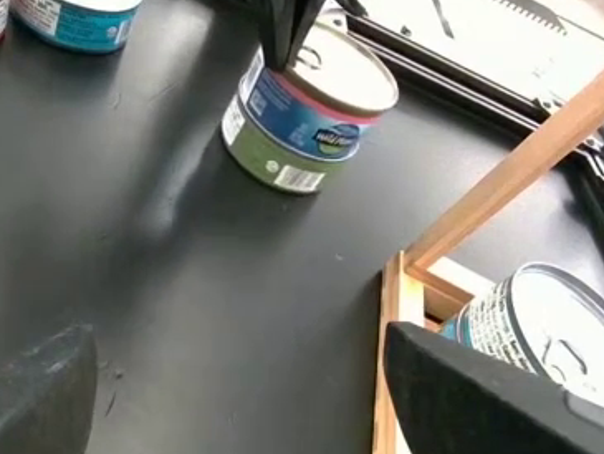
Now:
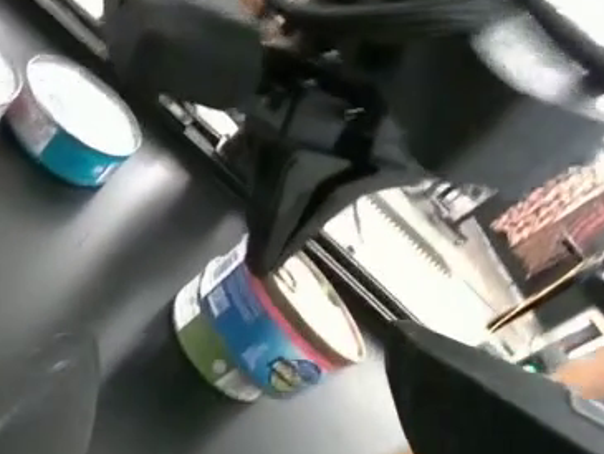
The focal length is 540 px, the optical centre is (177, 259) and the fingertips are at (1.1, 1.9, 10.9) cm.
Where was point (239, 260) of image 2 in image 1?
[261, 66]
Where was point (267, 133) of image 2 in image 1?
out of view
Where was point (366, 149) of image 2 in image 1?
out of view
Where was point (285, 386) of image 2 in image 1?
[334, 148]
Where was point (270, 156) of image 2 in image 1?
out of view
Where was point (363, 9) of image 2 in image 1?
out of view
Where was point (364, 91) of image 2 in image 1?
out of view
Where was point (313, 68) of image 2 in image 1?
out of view
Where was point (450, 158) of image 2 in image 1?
out of view
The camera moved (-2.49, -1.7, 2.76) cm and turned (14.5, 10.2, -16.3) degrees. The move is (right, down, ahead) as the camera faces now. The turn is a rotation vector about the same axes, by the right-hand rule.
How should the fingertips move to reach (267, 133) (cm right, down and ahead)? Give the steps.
In image 1: out of view, so can't triangulate
Depth by eye ≈ 20.1 cm
Right of the camera = (x - centre x) · depth / focal length = (267 - 177) · 20.1 / 540 = 3.4 cm
Down from the camera = (y - centre y) · depth / focal length = (133 - 259) · 20.1 / 540 = -4.7 cm
From the fingertips = (right, down, depth) - fingertips = (3.4, -4.7, 20.1) - (1.1, 1.9, 10.9) = (2.3, -6.6, 9.2) cm
Would the fingertips close on that exact spot? no
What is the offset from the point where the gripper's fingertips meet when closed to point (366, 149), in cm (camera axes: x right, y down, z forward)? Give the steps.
In image 1: out of view, so can't triangulate
Depth by eye ≈ 21.4 cm
Right of the camera = (x - centre x) · depth / focal length = (366 - 177) · 21.4 / 540 = 7.5 cm
Down from the camera = (y - centre y) · depth / focal length = (149 - 259) · 21.4 / 540 = -4.4 cm
From the fingertips = (right, down, depth) - fingertips = (7.5, -4.4, 21.4) - (1.1, 1.9, 10.9) = (6.4, -6.3, 10.5) cm
Would the fingertips close on that exact spot? no
